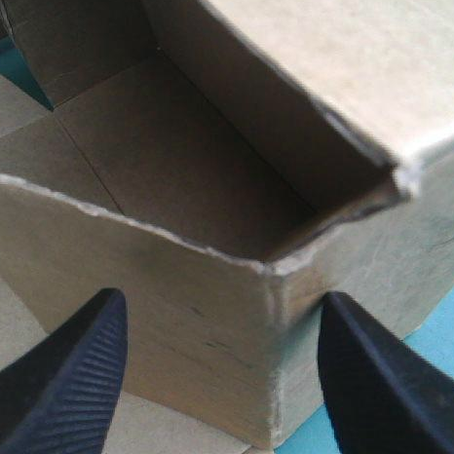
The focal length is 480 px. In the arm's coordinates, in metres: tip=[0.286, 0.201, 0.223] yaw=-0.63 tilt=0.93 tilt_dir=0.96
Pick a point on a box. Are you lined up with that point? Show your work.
Box: pixel (247, 152)
Where the gripper would land if it went straight down: (222, 412)
Error right in the picture ≈ 0.016 m
Error up in the picture ≈ 0.171 m
Picture right, in the arm's axes = (cos(yaw), sin(yaw)) = (cos(-0.63), sin(-0.63)) = (0.808, -0.589)
Picture up, in the arm's axes = (-sin(yaw), cos(yaw)) = (0.589, 0.808)
Move = error right × picture right + error up × picture up = 0.016 × (0.808, -0.589) + 0.171 × (0.589, 0.808) = (0.114, 0.129) m
Target = tip + move = (0.286, 0.201) + (0.114, 0.129) = (0.400, 0.330) m
Distance to move = √(0.114² + 0.129²) = 0.172 m
Lined up (within 0.02 m)? 0.172 ≥ 0.02, so no
